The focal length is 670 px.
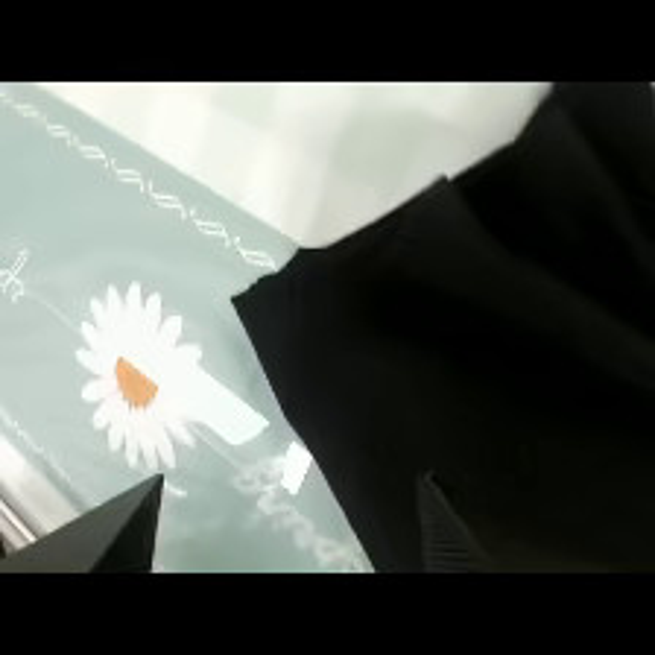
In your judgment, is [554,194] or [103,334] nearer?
[554,194]

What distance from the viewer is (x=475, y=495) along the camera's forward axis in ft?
1.031

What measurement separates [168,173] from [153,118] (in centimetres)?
3.2

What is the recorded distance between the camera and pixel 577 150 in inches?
10.10

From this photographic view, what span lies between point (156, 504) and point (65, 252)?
0.331m

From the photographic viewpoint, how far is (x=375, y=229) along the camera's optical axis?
31.4cm

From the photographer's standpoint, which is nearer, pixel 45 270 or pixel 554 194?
pixel 554 194

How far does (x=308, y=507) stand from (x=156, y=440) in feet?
0.417

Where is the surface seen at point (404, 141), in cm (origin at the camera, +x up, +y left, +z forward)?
(9.8, -5.3, 29.5)

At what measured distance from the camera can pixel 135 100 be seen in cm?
39.4

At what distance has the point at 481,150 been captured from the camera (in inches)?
10.95

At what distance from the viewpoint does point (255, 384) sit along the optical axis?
38.6cm

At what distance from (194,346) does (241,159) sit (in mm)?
118

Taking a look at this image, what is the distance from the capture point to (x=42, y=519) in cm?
56.2

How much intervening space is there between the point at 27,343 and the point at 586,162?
1.371ft

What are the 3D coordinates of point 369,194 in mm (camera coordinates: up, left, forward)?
(78, -39, 309)

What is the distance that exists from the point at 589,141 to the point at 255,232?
170 mm

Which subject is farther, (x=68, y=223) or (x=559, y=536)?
(x=68, y=223)

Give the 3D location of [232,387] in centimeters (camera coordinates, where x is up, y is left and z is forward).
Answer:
(-1.4, 3.1, 39.8)

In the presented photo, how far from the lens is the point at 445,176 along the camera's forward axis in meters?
0.290

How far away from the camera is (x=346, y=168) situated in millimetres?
315
